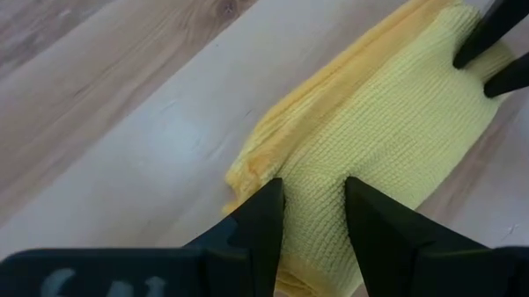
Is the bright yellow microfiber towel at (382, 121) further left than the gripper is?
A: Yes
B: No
B: No
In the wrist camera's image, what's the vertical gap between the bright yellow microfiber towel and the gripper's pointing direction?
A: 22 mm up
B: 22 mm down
A: 22 mm up
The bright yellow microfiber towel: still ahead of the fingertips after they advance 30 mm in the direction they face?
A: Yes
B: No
B: No
